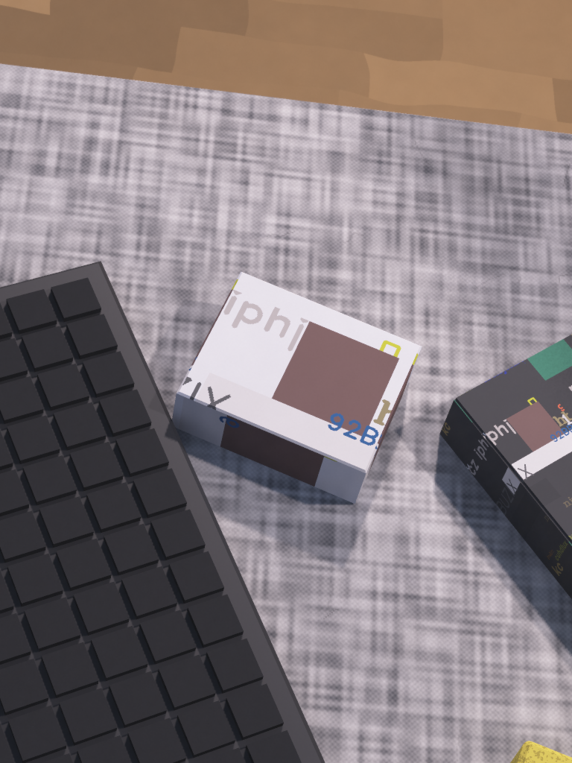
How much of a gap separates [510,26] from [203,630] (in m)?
1.332

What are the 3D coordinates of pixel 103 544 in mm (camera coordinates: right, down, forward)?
(-69, 62, 674)

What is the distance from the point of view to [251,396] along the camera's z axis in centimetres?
70.3

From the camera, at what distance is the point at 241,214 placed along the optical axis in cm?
78.4

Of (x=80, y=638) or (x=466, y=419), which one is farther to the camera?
(x=466, y=419)

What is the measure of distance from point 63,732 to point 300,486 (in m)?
0.144

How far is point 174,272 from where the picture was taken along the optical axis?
2.502 feet

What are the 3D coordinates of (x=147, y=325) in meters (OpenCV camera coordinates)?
(-0.058, -0.024, 0.746)

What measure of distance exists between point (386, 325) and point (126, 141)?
0.145 metres

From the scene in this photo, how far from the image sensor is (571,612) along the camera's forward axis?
70.2 centimetres

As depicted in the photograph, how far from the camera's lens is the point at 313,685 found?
671 mm

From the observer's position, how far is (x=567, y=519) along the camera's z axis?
692 mm

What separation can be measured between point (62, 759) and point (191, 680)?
5.5cm

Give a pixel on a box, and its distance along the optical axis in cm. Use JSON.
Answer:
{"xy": [295, 387], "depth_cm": 70.8}

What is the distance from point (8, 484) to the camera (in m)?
0.679

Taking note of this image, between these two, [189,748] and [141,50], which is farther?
[141,50]

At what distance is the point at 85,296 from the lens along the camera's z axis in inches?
28.71

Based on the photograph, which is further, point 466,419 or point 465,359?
point 465,359
